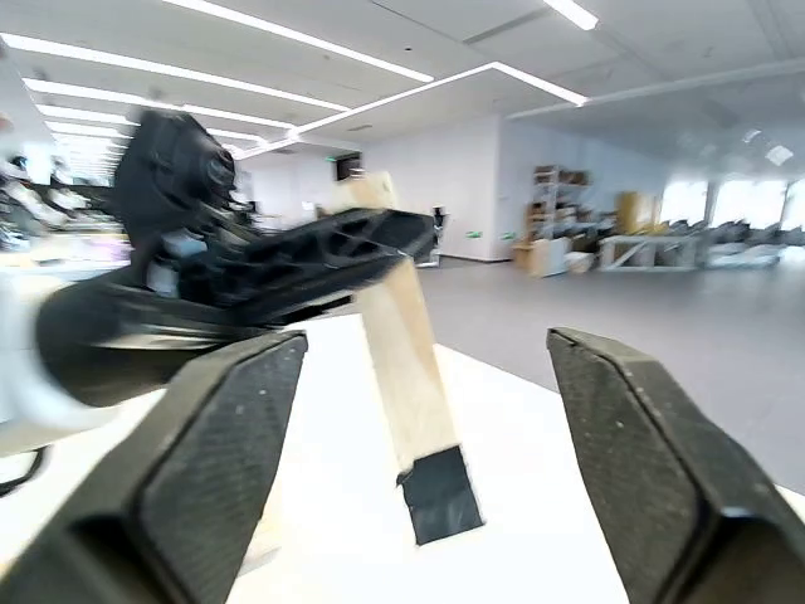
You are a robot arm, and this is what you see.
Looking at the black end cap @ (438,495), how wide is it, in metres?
0.026 metres
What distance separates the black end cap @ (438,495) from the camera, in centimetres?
14.6 centimetres
